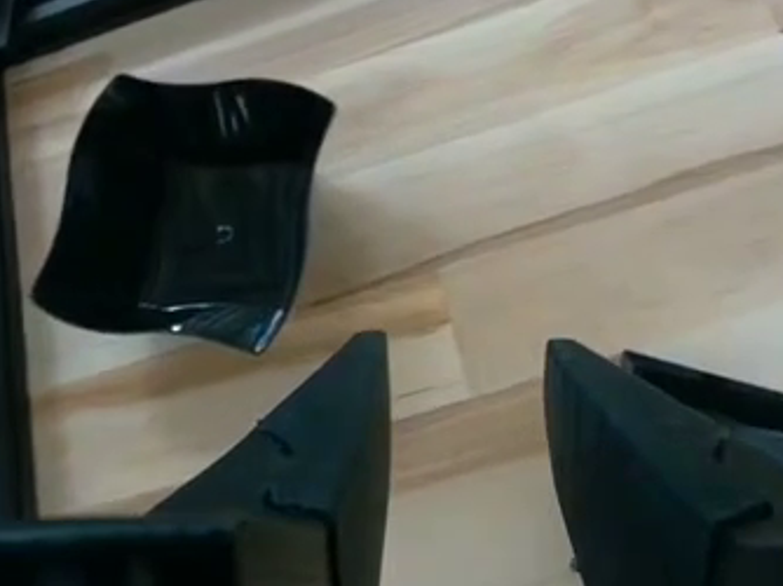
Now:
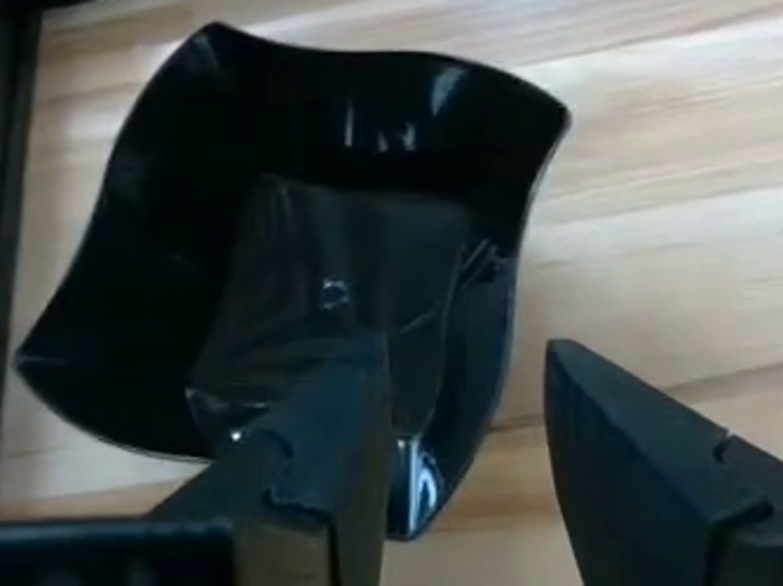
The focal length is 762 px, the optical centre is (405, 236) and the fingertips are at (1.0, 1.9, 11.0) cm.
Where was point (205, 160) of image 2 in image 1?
[129, 163]
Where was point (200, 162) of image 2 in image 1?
[127, 164]
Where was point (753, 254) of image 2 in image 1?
[479, 171]
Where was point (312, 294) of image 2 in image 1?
[212, 236]
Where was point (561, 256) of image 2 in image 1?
[363, 188]
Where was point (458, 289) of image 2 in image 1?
[295, 217]
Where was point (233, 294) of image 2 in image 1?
[162, 244]
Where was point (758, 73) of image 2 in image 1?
[477, 56]
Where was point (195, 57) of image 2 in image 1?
[111, 101]
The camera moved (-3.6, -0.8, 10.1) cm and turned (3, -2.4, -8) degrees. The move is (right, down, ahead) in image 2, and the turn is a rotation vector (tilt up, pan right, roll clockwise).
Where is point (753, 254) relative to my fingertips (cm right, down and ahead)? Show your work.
Match in image 1: (479, 171)
Lens distortion: small
Without the rotation = (479, 171) rotated by (-3, 2.4, 8) degrees = (517, 224)
Shift in x = 517 − 753 = -236 px
Pixels from centre = 517 − 405 = 112 px
Depth = (focal length × move right − pixels from centre × move ahead) ÷ shift = (762 × (-3.6) − 112 × 10.1) ÷ (-236) = (-2743.2 − 1131.2) ÷ (-236) = -3874.4 ÷ (-236) = 16.4 cm
Right of the camera = (x − centre x) × depth ÷ focal length = (753 − 405) × 16.4 ÷ 762 = 7.5 cm
Down from the camera = (y − centre y) × depth ÷ focal length = (254 − 236) × 16.4 ÷ 762 = 0.4 cm
From the fingertips = (right, down, depth) − fingertips = (7.5, 0.4, 16.4) − (1.0, 1.9, 11.0) = (6.5, -1.5, 5.4) cm
Between the fingers? no
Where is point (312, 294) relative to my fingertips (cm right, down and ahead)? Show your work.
Match in image 1: (212, 236)
Lens distortion: small
Without the rotation = (212, 236) rotated by (-3, 2.4, 8) degrees = (245, 251)
Shift in x = 245 − 312 = -67 px
Pixels from centre = 245 − 405 = -160 px
Depth = (focal length × move right − pixels from centre × move ahead) ÷ shift = (762 × (-3.6) − (-160) × 10.1) ÷ (-67) = (-2743.2 − (-1616)) ÷ (-67) = -1127.2 ÷ (-67) = 16.8 cm
Right of the camera = (x − centre x) × depth ÷ focal length = (312 − 405) × 16.8 ÷ 762 = -2.1 cm
Down from the camera = (y − centre y) × depth ÷ focal length = (294 − 236) × 16.8 ÷ 762 = 1.3 cm
From the fingertips = (right, down, depth) − fingertips = (-2.1, 1.3, 16.8) − (1.0, 1.9, 11.0) = (-3.1, -0.6, 5.8) cm
Between the fingers? no
